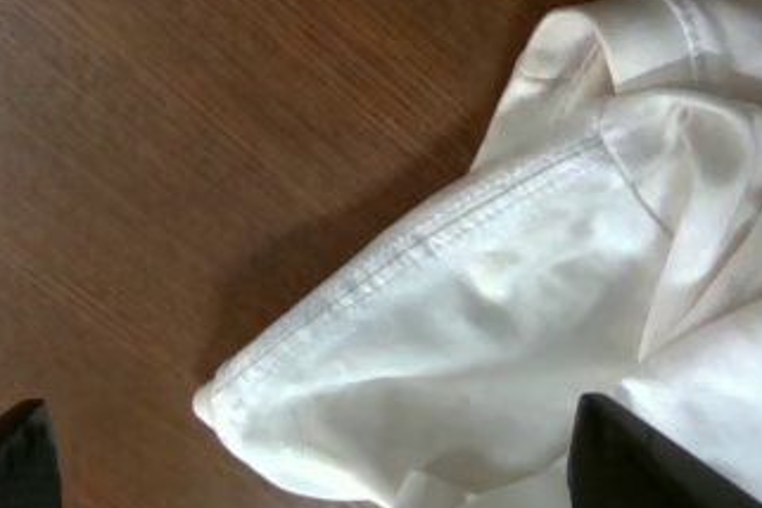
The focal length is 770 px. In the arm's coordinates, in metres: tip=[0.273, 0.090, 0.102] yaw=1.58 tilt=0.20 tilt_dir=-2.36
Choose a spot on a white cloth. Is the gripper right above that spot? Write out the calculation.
White cloth: at (748, 243)
Spot straight below the gripper: (379, 163)
Offset right in the image ~ 0.085 m
Offset up in the image ~ -0.007 m
Image right, in the arm's axes = (cos(yaw), sin(yaw)) = (cos(1.58), sin(1.58)) = (-0.009, 1.000)
Image up, in the arm's axes = (-sin(yaw), cos(yaw)) = (-1.000, -0.009)
Move = offset right * image right + offset up * image up = 0.085 * (-0.009, 1.000) + (-0.007) * (-1.000, -0.009) = (0.006, 0.085) m
New position = tip + move = (0.273, 0.090) + (0.006, 0.085) = (0.279, 0.175) m
Distance to move = sqrt(0.006**2 + 0.085**2) = 0.085 m
Lined up (within 0.02 m)? 0.085 >= 0.02, so no
